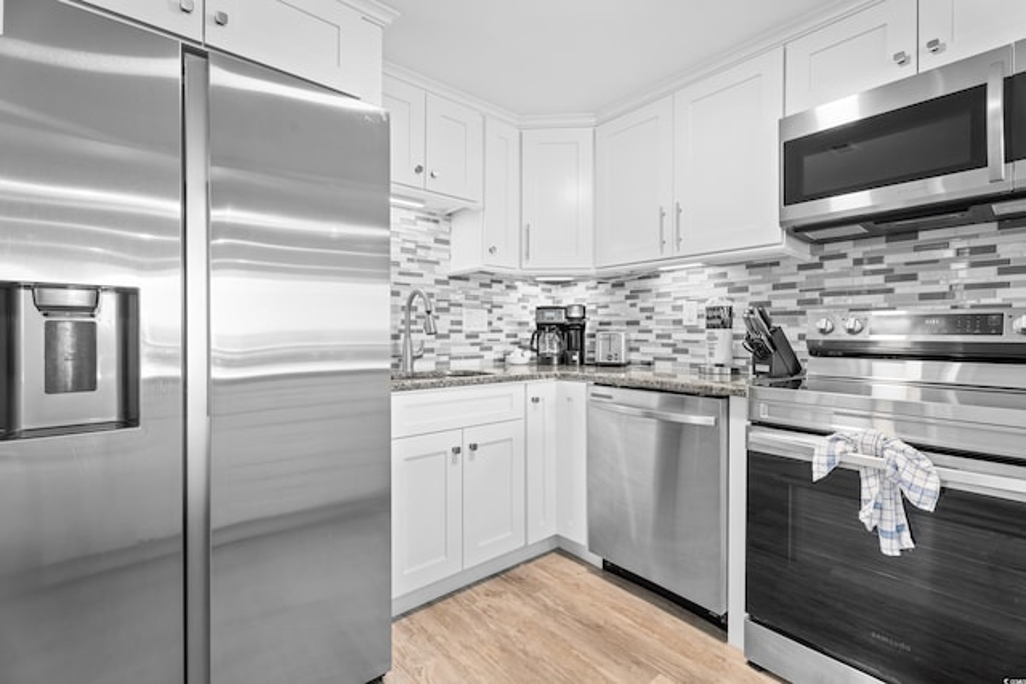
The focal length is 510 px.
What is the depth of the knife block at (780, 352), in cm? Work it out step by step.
Opposite edges: (777, 326), (777, 379)
Actual size ≈ 20.0 cm
Size in pixels = 379 - 326 = 53 px
Depth = focal length × actual size / size in pixels = 510 × 20.0 / 53 = 192.5 cm
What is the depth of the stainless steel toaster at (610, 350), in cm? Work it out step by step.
Opposite edges: (610, 330), (610, 365)
Actual size ≈ 19.7 cm
Size in pixels = 365 - 330 = 35 px
Depth = focal length × actual size / size in pixels = 510 × 19.7 / 35 = 287.1 cm
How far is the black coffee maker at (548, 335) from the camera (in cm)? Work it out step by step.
Opposite edges: (549, 305), (549, 364)
Actual size ≈ 36.2 cm
Size in pixels = 364 - 305 = 59 px
Depth = focal length × actual size / size in pixels = 510 × 36.2 / 59 = 312.9 cm
